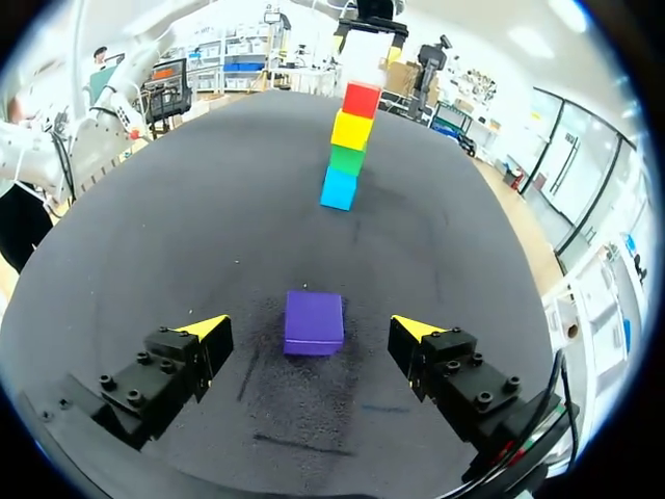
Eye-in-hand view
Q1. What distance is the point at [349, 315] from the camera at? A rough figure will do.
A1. 15 cm

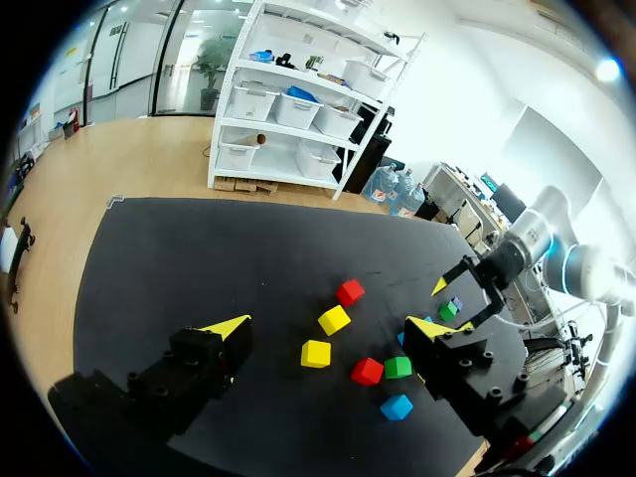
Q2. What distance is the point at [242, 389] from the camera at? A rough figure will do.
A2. 19 cm

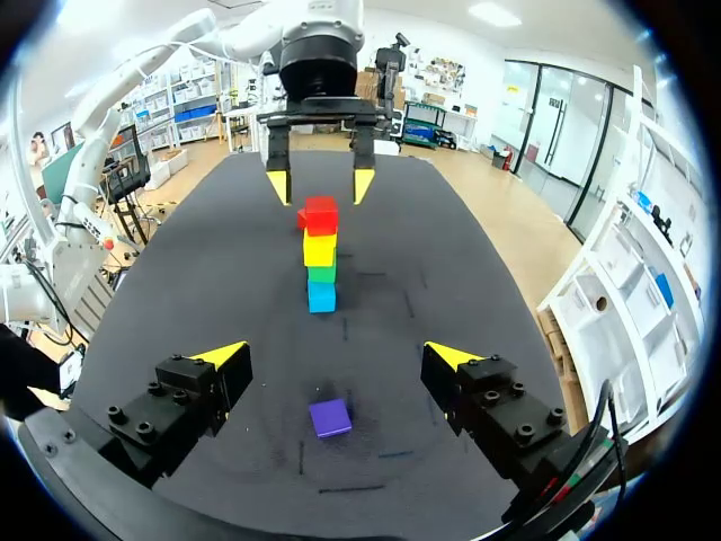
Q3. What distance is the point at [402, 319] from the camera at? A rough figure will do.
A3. 28 cm

